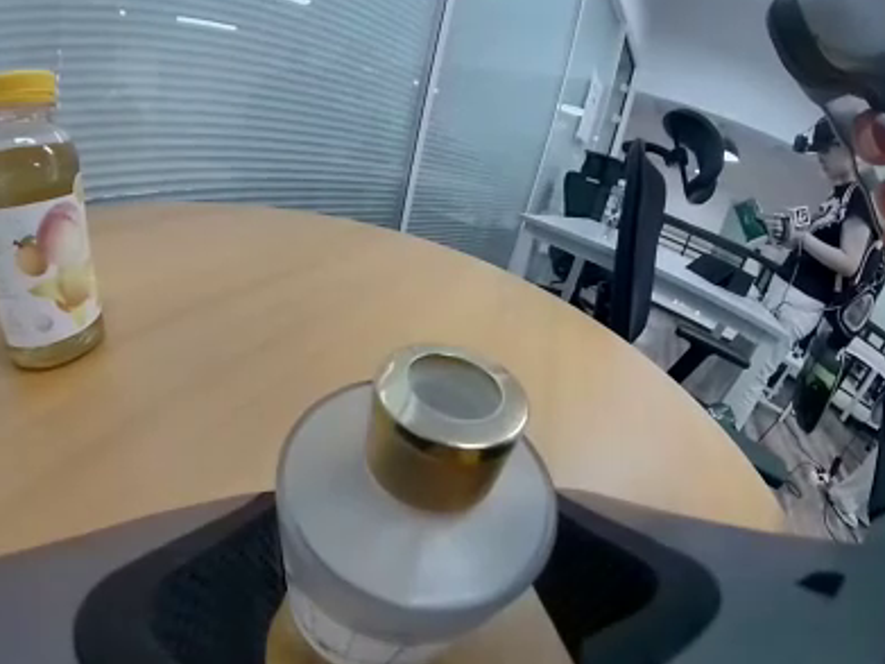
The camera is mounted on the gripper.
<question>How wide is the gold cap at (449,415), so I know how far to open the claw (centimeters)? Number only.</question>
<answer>2.4</answer>
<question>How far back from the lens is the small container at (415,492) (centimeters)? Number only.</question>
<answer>5.6</answer>
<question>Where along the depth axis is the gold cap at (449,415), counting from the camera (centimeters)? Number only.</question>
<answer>5.5</answer>
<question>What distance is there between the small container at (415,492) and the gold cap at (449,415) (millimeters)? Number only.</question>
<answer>15</answer>
